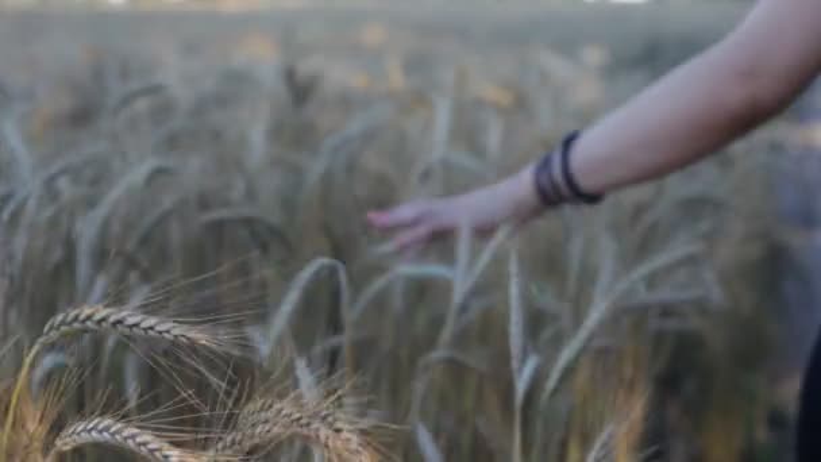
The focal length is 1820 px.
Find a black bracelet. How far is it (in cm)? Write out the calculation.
Pixel: (565, 180)
Opposite edges: (562, 139), (565, 201)
Size in the image = √((565 - 562)² + (201 - 139)²) = 62 px
Actual size ≈ 6.0 cm
Depth = focal length × actual size / size in the image = 1820 × 6.0 / 62 = 176.1 cm
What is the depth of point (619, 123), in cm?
166.3
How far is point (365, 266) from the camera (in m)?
2.25
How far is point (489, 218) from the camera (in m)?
1.79
